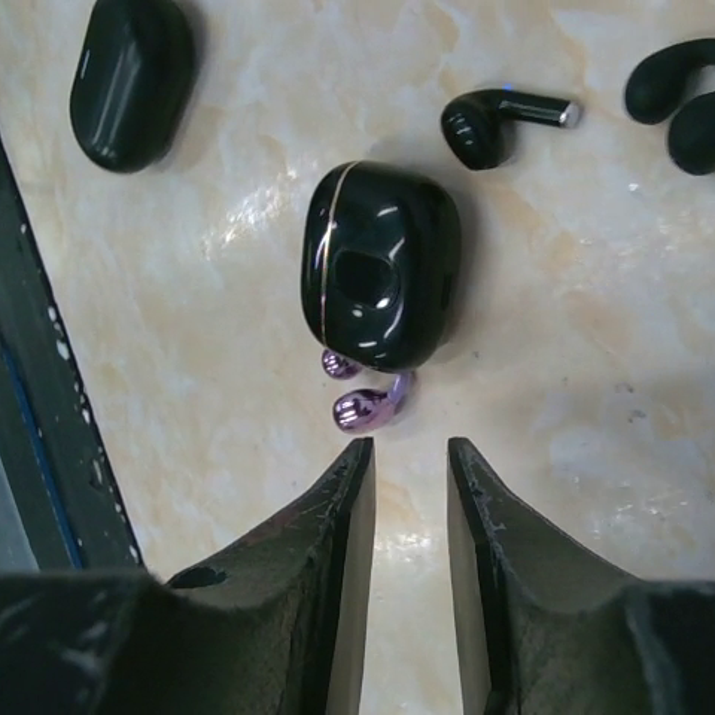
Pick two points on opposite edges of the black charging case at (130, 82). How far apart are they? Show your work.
Actual size ≈ 3.8 cm
Edge pixels: (78, 70), (186, 96)
Size in the image = √((186 − 78)² + (96 − 70)²) = 111 px
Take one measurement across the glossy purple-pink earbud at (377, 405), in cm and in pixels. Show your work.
Actual size ≈ 2.3 cm
Edge pixels: (334, 421), (407, 394)
Size in the image = √((407 − 334)² + (421 − 394)²) = 78 px
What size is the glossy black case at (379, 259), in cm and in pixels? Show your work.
Actual size ≈ 5.0 cm
Edge pixels: (359, 361), (397, 169)
Size in the image = √((397 − 359)² + (361 − 169)²) = 196 px
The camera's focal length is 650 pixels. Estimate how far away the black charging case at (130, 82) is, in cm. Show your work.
Distance = focal length × actual size / size in the image = 650 × 3.8 / 111 = 22.3 cm
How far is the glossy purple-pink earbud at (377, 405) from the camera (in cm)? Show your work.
Distance = focal length × actual size / size in the image = 650 × 2.3 / 78 = 19.2 cm
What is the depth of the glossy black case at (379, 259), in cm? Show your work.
Distance = focal length × actual size / size in the image = 650 × 5.0 / 196 = 16.6 cm
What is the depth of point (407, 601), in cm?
21.0
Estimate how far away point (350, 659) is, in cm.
11.2
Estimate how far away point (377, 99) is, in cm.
17.6
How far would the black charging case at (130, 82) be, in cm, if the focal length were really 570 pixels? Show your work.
Distance = focal length × actual size / size in the image = 570 × 3.8 / 111 = 19.5 cm
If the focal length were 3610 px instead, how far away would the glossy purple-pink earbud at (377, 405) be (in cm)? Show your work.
Distance = focal length × actual size / size in the image = 3610 × 2.3 / 78 = 106.4 cm
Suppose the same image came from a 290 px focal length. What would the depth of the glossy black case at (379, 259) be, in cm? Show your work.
Distance = focal length × actual size / size in the image = 290 × 5.0 / 196 = 7.4 cm
